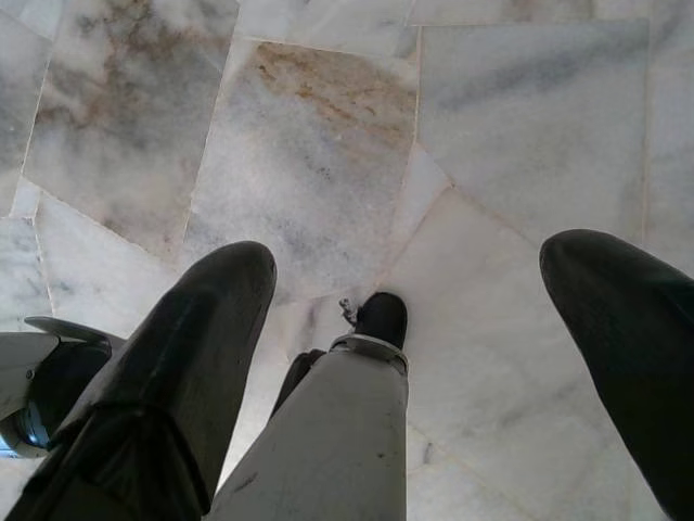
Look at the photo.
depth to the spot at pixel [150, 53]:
69 centimetres.
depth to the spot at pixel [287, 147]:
65 centimetres.
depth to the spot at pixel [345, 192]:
64 centimetres.
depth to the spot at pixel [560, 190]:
60 centimetres.
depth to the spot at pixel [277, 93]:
66 centimetres.
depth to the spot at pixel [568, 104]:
60 centimetres.
